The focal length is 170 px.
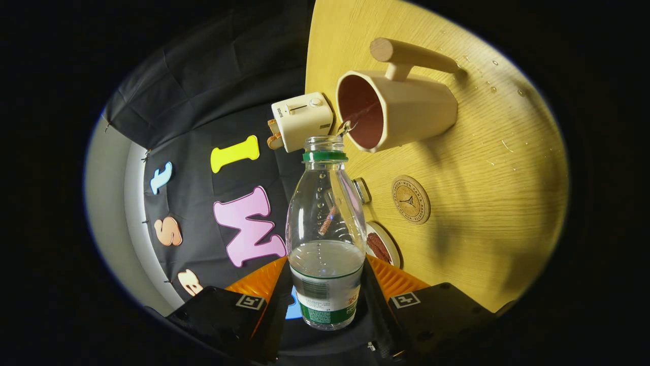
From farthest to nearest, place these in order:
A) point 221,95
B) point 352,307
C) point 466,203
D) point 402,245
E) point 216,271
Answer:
point 221,95 > point 216,271 > point 402,245 > point 466,203 > point 352,307

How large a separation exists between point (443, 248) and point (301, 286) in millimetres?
237

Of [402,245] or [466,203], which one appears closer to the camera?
[466,203]

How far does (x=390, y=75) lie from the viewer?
0.264 feet

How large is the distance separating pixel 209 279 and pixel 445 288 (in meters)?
0.97

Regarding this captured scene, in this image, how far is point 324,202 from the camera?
0.344ft

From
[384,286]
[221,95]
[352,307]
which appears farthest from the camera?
[221,95]

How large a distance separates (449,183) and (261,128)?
86.5cm

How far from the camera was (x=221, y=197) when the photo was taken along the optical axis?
66.9 cm

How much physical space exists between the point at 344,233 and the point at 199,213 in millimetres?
873

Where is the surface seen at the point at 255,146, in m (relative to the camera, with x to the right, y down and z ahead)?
(-0.367, -0.247, 0.741)

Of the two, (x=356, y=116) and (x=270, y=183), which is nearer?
(x=356, y=116)

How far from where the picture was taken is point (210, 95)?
623mm

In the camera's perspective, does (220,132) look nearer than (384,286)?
No

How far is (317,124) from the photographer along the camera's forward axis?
1.320 ft

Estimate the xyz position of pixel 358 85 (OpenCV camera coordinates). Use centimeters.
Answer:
(2.4, -10.2, 11.4)

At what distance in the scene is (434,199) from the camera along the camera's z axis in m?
0.21

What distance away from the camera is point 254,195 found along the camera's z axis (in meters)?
0.67

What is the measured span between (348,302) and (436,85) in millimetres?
227

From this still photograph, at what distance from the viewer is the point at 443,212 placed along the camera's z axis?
0.20m

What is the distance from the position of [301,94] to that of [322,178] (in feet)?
3.41

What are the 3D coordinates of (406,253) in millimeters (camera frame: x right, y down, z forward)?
(177, 169, 330)

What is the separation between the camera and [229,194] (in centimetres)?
67.2
